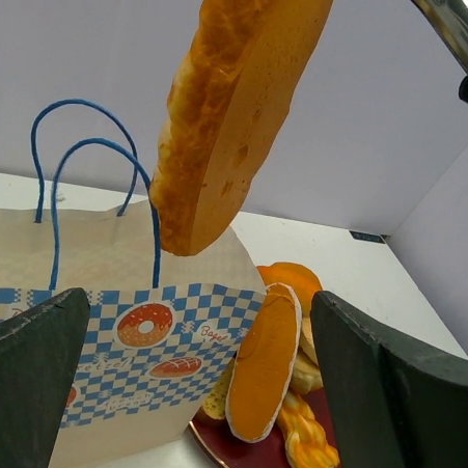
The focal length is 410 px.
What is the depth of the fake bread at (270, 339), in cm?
52.2
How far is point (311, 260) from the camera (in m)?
0.907
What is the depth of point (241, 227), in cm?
90.3
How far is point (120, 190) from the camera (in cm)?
84.6
